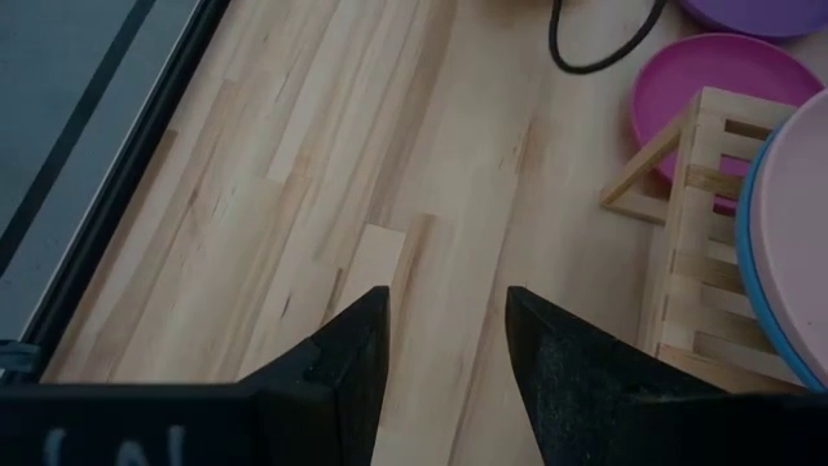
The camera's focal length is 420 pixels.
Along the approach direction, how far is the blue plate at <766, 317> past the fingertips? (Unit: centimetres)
7.1 centimetres ahead.
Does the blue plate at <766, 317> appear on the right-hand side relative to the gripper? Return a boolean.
True
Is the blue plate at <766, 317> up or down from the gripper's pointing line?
Move down.
